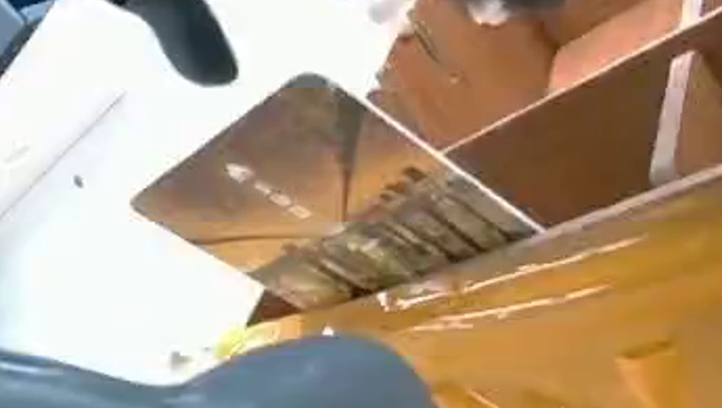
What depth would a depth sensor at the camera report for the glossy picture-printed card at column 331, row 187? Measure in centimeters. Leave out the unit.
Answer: 12.0
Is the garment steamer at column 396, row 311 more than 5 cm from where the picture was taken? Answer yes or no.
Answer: not in the image
